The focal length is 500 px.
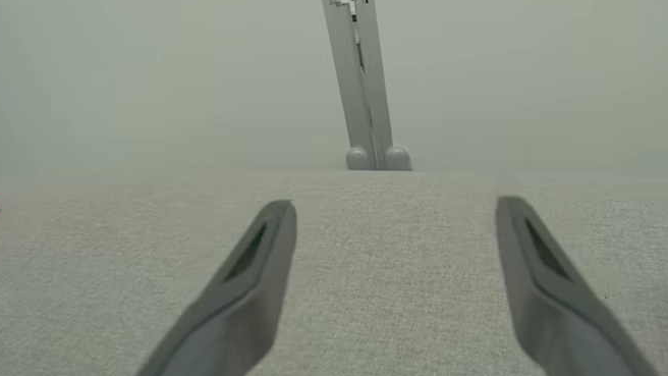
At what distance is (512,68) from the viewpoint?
27.37 inches

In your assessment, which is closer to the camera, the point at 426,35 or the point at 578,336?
the point at 578,336

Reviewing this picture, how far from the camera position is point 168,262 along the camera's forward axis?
39.2 centimetres

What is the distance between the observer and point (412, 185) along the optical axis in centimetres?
44.9

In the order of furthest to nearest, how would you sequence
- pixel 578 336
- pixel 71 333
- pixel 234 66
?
1. pixel 234 66
2. pixel 71 333
3. pixel 578 336

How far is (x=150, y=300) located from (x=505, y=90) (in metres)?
0.565

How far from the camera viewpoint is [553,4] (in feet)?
2.081

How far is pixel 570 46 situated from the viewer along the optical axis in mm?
653

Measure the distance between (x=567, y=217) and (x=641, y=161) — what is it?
0.447 m

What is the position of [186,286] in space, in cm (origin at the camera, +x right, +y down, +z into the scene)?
(-10.0, 6.8, 35.8)

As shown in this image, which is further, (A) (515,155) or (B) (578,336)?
(A) (515,155)

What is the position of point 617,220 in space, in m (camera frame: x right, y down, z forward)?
(0.202, 0.023, 0.341)

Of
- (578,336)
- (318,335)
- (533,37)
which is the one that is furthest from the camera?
(533,37)

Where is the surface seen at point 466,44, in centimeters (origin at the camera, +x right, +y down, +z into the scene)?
(19.1, -20.6, 70.1)

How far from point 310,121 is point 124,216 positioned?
429 mm

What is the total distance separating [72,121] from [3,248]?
63.4cm

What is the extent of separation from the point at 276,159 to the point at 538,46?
0.471m

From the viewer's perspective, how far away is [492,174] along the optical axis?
44.7cm

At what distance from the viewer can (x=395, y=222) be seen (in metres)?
0.388

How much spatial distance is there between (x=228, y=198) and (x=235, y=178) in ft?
0.152

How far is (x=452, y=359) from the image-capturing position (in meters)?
0.262

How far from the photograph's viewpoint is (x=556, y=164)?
0.745 m

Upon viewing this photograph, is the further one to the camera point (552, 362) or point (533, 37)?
point (533, 37)
